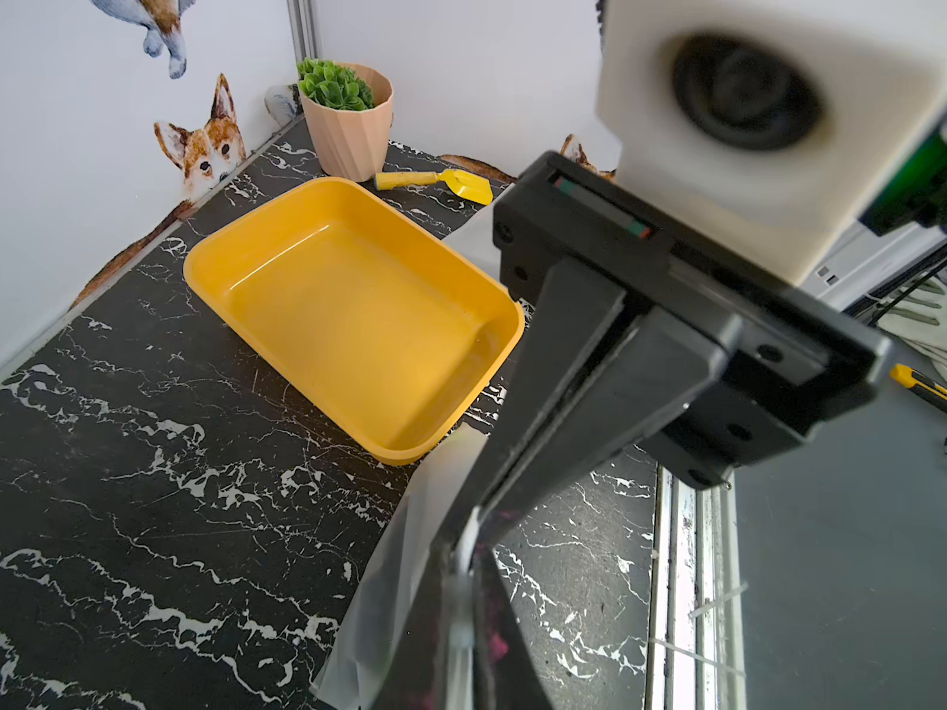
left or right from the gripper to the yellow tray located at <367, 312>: left
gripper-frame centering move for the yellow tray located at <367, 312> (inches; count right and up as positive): (-4.9, -4.3)
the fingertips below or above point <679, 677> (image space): above
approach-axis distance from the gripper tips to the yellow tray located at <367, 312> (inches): 16.4
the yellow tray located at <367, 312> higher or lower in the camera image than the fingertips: higher
